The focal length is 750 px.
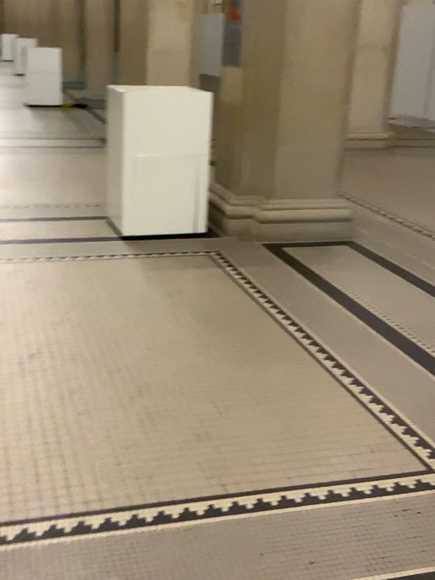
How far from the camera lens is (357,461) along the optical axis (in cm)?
262

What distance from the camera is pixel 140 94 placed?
16.0 feet

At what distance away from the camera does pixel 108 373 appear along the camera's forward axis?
3124 millimetres

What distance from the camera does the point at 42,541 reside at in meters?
2.12

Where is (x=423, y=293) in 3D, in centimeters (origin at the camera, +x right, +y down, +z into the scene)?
(116, 2, 430)

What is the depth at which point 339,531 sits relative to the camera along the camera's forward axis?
2.26 m

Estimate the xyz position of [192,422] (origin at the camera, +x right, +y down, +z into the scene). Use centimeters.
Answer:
(-9, 49, 279)

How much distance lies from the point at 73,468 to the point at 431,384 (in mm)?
1568

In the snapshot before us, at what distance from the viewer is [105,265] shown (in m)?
4.49

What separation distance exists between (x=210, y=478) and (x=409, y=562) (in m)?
0.65

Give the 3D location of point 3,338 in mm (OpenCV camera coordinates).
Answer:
(-976, 223, 3385)

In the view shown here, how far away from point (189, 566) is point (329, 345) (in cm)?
166

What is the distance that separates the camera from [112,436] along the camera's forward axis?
2.66 m

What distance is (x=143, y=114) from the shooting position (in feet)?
15.9

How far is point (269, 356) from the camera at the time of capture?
3390mm
